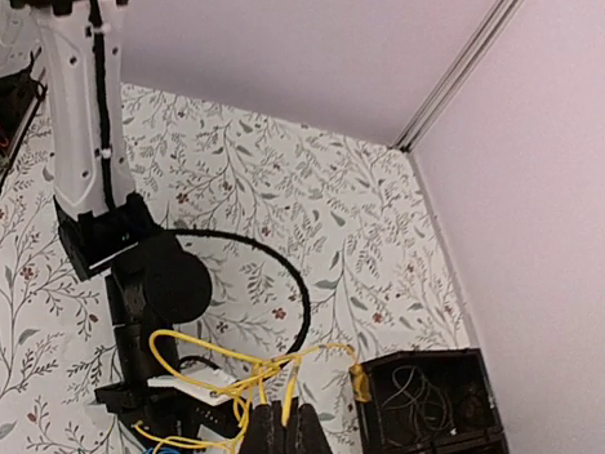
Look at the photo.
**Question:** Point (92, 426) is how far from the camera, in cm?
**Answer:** 37.6

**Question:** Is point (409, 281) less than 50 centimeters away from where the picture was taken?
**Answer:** No

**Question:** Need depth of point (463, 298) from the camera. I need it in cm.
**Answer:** 71.5

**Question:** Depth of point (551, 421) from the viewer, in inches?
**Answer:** 20.2

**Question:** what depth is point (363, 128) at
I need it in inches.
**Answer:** 36.5

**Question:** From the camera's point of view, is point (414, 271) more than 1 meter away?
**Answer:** No

